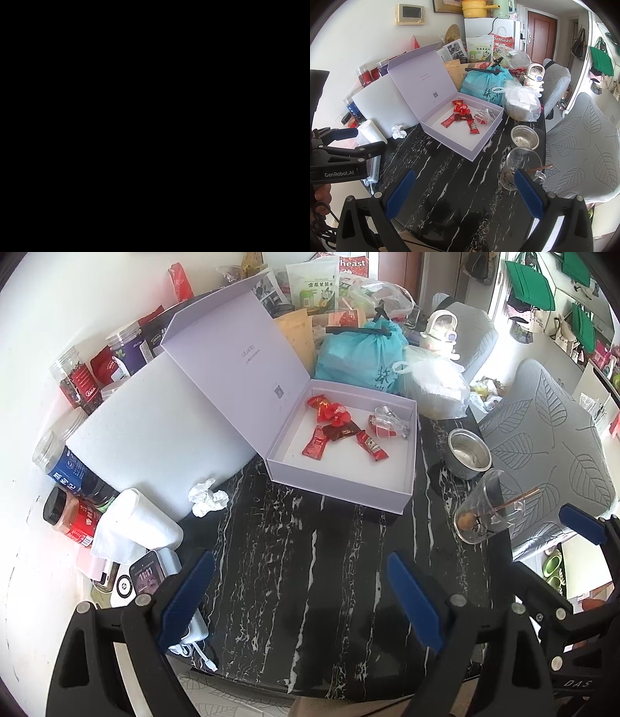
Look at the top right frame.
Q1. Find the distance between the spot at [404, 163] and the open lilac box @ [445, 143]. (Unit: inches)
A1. 6.3 inches.

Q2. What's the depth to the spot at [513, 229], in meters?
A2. 0.221 meters.

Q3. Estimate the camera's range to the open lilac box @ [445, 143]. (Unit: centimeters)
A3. 39.0 centimeters.

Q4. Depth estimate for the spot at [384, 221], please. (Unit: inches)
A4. 1.7 inches.

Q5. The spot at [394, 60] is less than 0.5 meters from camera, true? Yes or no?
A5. Yes.

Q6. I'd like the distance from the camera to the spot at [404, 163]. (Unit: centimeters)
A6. 36.4 centimeters.

